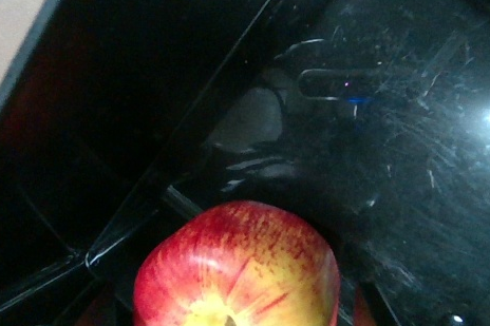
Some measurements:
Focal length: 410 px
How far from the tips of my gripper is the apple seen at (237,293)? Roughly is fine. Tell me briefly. Measured from the fingertips, the apple seen at (237,293) is 2 inches away.
